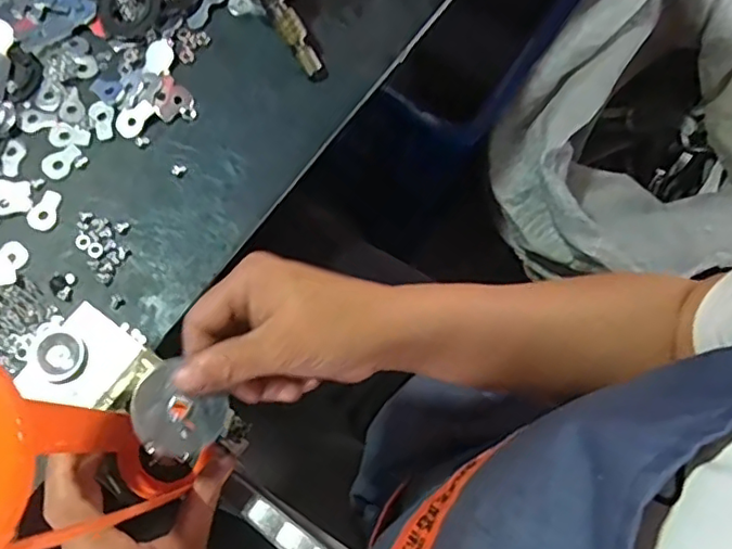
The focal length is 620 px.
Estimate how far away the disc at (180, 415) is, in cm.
31.2
